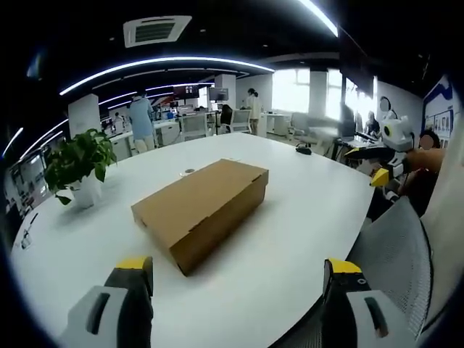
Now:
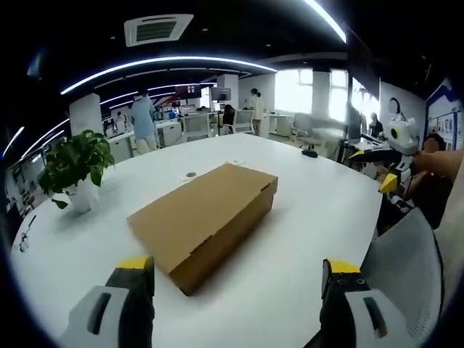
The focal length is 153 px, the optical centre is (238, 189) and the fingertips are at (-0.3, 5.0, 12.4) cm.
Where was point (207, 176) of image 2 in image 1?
[203, 171]
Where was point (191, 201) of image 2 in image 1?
[189, 190]
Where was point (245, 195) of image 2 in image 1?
[238, 185]
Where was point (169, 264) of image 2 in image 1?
[169, 240]
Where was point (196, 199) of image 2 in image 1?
[194, 188]
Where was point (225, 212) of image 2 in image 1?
[220, 200]
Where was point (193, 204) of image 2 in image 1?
[191, 193]
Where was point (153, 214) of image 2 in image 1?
[154, 202]
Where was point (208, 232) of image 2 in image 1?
[205, 215]
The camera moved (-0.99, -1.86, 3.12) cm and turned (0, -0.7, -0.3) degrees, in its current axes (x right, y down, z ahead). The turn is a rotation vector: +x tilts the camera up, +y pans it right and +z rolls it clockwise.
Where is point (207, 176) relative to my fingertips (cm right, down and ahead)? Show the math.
In image 1: (203, 171)
Lens distortion: small
Without the rotation = (203, 171) rotated by (0, 0.7, 0.3) degrees = (205, 171)
Disparity in y = 171 - 176 = -5 px, too small to triangulate
Depth by eye ≈ 35.6 cm
Right of the camera ≈ -7.4 cm
Down from the camera ≈ -3.0 cm
Offset = (right, down, depth) - fingertips = (-7.4, -3.0, 35.6) - (-0.3, 5.0, 12.4) = (-7.1, -8.0, 23.2) cm
Would closing now pinch that exact spot? no
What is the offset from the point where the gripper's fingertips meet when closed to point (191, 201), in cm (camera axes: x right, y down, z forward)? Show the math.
In image 1: (189, 190)
Lens distortion: small
Without the rotation = (189, 190) rotated by (0, 0.7, 0.3) degrees = (191, 190)
Disparity in y = 190 - 201 = -11 px
Pixels from centre = 190 - 189 = 1 px
Depth = (focal length * move down - pixels from centre * move ahead) / disparity = (153 * (-1.86) - 1 * 3.12) / (-11) = (-284.58 - 3.12) / (-11) = -287.7 / (-11) = 26.2 cm
Right of the camera ≈ -8.4 cm
Down from the camera ≈ 2.1 cm
Offset = (right, down, depth) - fingertips = (-8.4, 2.1, 26.2) - (-0.3, 5.0, 12.4) = (-8.1, -2.9, 13.8) cm
Would closing now pinch that exact spot? no
